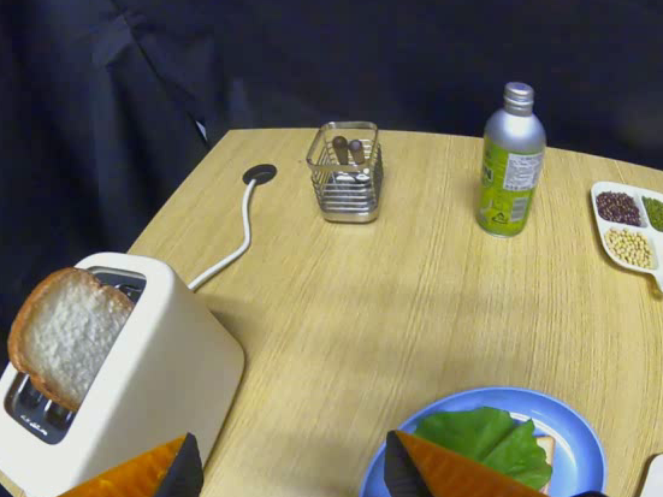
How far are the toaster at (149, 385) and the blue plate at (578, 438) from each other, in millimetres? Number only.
330

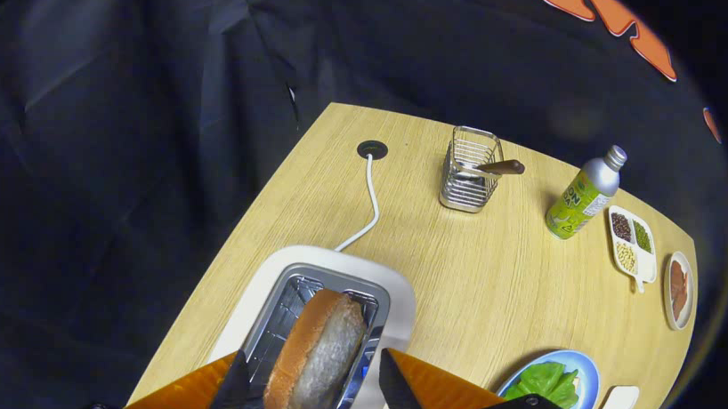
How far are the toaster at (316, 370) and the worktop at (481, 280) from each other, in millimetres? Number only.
312

